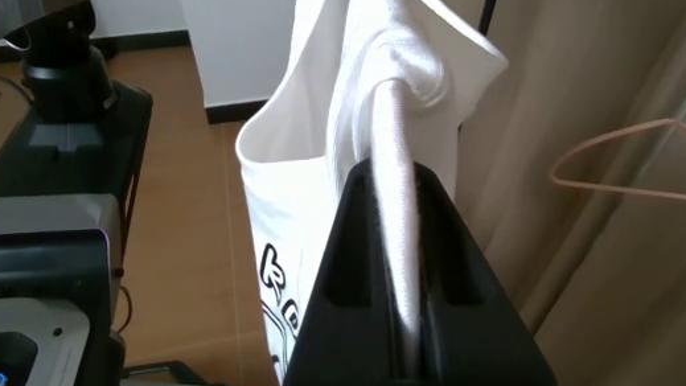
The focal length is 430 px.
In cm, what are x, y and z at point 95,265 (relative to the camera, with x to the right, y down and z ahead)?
(-24.4, 7.1, 42.9)

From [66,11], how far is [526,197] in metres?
0.93

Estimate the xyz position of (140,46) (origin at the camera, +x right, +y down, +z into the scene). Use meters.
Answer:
(-1.092, -0.794, 2.336)

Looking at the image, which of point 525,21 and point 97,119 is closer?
point 97,119

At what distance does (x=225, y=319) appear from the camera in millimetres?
1279

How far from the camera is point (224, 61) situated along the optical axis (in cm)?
181.9

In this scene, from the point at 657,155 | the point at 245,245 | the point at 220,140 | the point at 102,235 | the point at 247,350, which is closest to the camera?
the point at 102,235

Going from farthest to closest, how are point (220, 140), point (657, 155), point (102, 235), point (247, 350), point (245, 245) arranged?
point (220, 140) > point (245, 245) > point (247, 350) > point (657, 155) > point (102, 235)

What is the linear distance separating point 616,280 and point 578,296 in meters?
0.10

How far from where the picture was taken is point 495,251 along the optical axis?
1147mm

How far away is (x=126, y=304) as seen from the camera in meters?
1.31

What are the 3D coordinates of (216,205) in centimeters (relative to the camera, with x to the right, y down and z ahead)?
(-46.7, 4.6, 160.4)

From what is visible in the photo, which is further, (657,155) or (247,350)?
(247,350)

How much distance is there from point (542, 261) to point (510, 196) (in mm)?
195

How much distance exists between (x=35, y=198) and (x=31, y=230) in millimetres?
44

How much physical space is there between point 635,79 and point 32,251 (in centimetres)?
87.2

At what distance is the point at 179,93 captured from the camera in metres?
2.13

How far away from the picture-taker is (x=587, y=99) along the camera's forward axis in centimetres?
76.9

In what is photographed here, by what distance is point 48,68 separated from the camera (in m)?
0.48

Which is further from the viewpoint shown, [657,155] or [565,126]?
[565,126]

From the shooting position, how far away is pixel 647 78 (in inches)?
26.50

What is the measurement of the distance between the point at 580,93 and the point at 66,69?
2.653ft

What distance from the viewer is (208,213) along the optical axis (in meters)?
1.57
